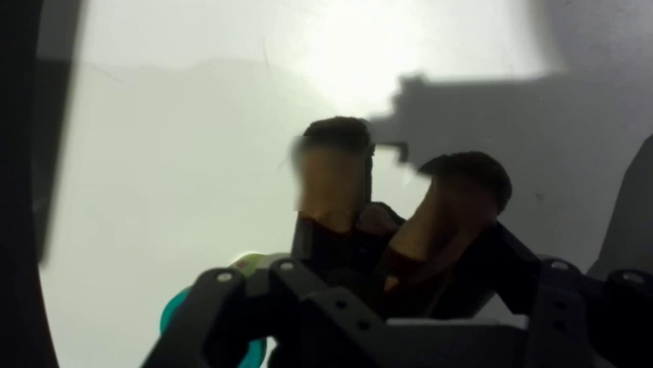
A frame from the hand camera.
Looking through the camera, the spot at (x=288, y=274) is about 5 inches away.
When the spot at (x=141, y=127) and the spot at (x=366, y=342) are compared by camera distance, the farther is the spot at (x=141, y=127).
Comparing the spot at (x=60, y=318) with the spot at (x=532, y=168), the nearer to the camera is the spot at (x=532, y=168).
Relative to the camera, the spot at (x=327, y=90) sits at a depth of 7 inches.
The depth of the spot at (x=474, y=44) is 6 inches.
